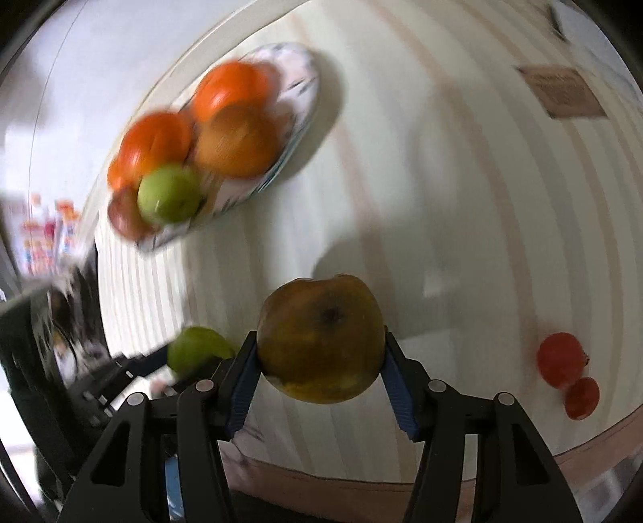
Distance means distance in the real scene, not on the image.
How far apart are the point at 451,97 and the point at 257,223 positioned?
0.154 meters

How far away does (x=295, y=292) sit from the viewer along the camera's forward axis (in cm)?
9.6

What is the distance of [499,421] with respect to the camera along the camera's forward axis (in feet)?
0.167

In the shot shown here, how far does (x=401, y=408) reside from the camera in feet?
0.240

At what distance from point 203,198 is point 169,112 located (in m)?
0.095

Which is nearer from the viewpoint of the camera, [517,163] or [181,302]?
[517,163]

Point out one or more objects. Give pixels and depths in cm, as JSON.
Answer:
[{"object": "brownish-yellow fruit", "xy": [320, 339], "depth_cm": 8.5}]

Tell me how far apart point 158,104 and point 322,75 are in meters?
0.280

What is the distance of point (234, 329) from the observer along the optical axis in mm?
182

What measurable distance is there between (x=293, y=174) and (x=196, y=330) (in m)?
0.122

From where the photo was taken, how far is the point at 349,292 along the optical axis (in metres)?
0.096

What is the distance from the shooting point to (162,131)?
5.75 inches

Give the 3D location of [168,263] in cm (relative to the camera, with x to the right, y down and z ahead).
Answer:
(-15.9, -1.1, 22.8)

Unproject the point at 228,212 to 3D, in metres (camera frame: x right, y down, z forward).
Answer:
(-0.071, -0.048, 0.182)

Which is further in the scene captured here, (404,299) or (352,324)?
(404,299)

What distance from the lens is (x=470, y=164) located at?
105mm

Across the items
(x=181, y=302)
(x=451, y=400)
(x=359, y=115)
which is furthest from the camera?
(x=181, y=302)

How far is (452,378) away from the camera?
4.39 inches
